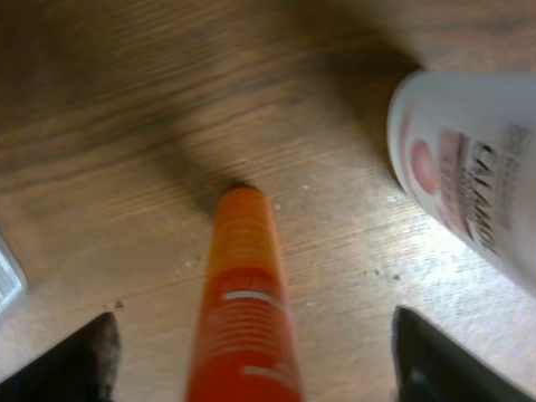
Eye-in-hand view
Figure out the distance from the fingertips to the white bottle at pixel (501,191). About 75 mm
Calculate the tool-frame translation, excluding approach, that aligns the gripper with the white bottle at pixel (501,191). Right by 66 mm / up by 36 mm
